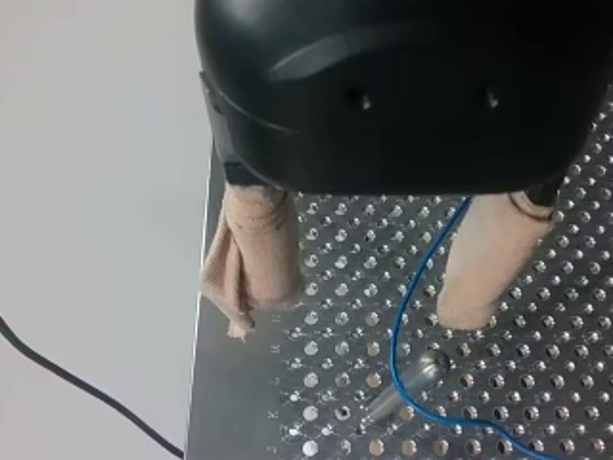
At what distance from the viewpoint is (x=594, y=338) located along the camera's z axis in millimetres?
382

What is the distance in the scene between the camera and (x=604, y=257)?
408 mm

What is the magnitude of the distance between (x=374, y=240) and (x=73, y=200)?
0.693 ft

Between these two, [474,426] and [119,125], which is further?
[119,125]

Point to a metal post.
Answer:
[405,382]

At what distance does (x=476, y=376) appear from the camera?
366 millimetres

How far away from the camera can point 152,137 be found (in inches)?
17.58

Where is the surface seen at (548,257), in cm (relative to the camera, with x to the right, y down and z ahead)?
(17.2, 2.0, 40.4)

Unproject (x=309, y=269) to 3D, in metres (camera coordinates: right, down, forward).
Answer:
(0.002, 0.027, 0.393)

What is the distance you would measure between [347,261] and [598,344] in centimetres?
17.7

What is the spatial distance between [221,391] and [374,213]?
0.159 meters

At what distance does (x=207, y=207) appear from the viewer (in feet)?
1.337

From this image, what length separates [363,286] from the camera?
0.389 metres

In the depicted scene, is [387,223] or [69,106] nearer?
[387,223]

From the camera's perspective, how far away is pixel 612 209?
42.2 cm

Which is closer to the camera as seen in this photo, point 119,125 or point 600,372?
point 600,372

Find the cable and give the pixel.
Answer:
(397, 324)

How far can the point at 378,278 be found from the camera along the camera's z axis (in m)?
0.392

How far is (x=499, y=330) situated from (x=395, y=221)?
0.103 meters
